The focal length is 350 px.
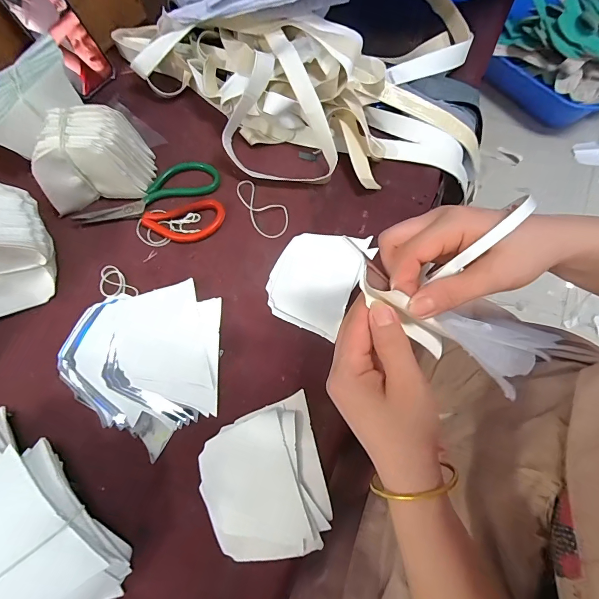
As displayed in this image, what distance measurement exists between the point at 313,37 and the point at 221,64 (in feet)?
0.467

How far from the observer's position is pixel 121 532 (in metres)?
0.325

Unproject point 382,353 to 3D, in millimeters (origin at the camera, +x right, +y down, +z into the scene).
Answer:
(54, 35, 223)

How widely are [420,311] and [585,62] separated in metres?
1.571

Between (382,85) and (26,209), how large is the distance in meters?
0.439

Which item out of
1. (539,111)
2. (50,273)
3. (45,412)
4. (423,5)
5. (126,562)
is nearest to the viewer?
(126,562)

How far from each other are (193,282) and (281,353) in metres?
0.130

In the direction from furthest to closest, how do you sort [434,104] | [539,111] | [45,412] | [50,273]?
[539,111] > [434,104] > [50,273] > [45,412]

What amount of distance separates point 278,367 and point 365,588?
259 mm

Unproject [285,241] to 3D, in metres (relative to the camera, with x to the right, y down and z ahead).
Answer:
(-0.017, -0.072, 0.432)

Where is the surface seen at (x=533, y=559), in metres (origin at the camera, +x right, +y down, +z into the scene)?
(0.179, 0.199, 0.267)

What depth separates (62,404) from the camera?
0.367 metres

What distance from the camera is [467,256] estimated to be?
227 millimetres

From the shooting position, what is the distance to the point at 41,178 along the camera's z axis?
0.396m

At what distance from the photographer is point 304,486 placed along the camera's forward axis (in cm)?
33.2

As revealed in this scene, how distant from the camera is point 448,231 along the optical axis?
8.88 inches

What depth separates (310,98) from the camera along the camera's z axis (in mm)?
416

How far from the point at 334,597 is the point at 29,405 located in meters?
0.392

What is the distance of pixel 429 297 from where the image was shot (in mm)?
235

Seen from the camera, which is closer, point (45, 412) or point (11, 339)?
point (45, 412)

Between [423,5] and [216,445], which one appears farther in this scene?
[423,5]

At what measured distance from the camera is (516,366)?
0.890ft

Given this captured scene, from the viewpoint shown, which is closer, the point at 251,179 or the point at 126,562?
the point at 126,562
